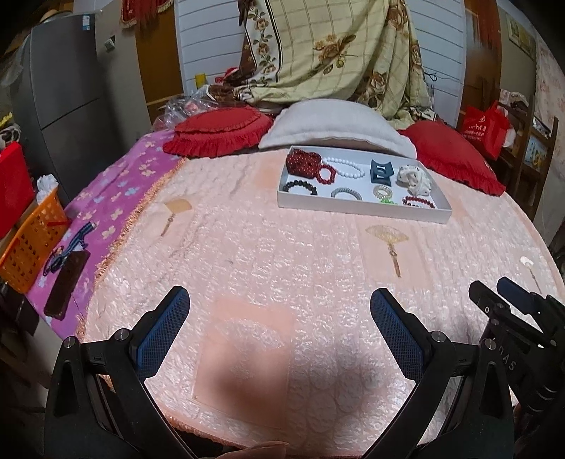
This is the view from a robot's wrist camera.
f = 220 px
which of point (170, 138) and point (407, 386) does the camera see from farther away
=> point (170, 138)
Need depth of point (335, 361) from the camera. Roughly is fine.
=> ~19 centimeters
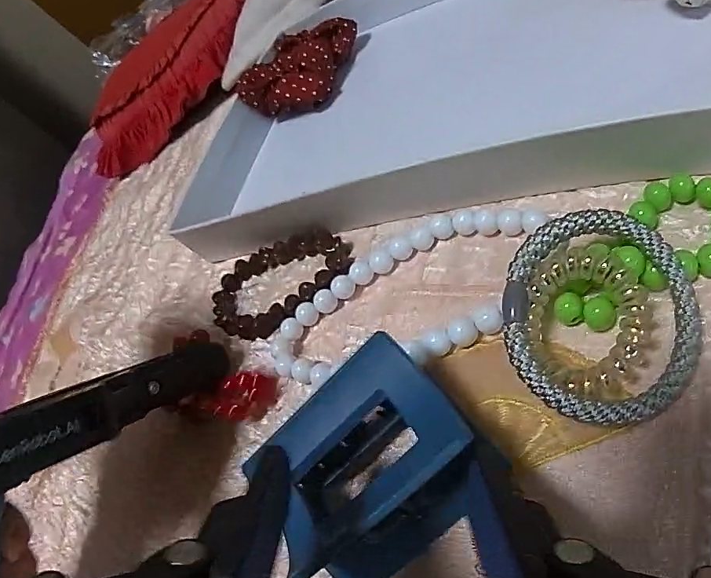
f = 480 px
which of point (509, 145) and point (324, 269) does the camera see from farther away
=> point (324, 269)
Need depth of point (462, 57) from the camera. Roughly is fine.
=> ~23 centimeters
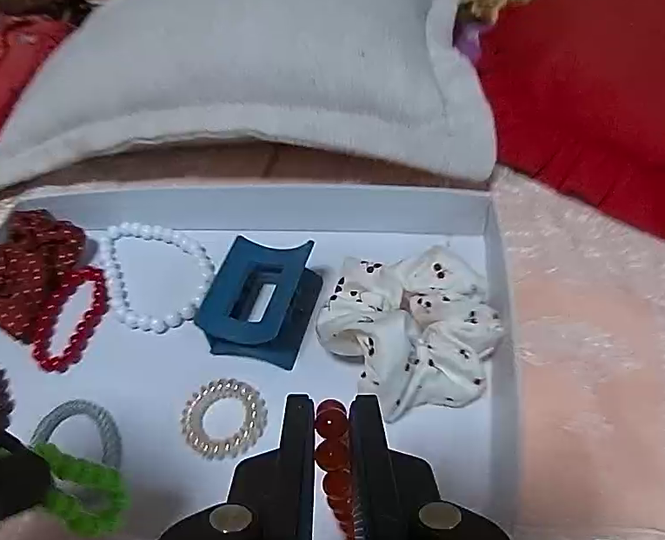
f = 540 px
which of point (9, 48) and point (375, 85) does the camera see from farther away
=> point (9, 48)
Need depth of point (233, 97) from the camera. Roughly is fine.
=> ~33 centimeters
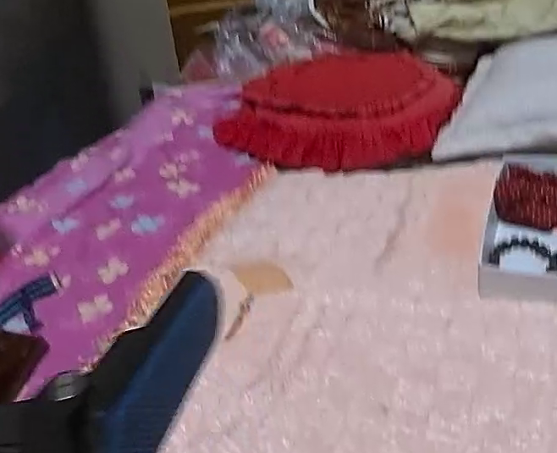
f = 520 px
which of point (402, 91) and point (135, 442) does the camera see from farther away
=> point (402, 91)
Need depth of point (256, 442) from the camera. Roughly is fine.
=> ~33 centimeters
